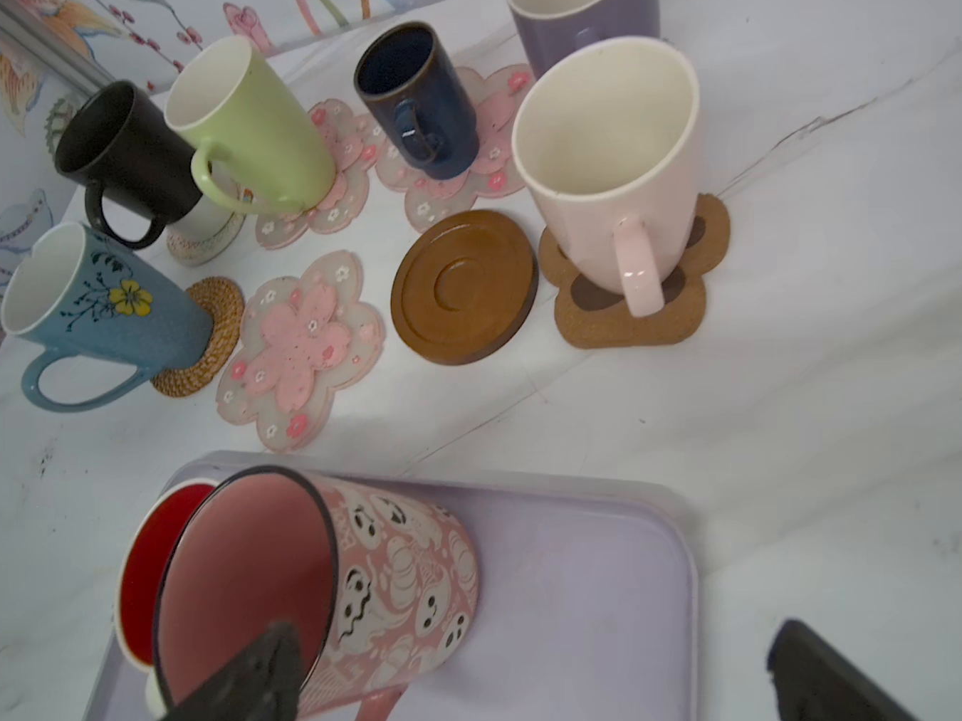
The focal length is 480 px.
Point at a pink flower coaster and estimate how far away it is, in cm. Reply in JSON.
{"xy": [309, 330], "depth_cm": 37.7}
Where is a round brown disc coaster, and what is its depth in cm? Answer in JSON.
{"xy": [466, 282], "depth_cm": 33.1}
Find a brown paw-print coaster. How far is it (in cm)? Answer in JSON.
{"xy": [594, 318], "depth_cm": 29.0}
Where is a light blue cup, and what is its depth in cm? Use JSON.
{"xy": [90, 300], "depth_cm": 32.0}
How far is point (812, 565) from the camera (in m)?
0.218
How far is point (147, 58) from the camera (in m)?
0.630
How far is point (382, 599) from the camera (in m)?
0.181
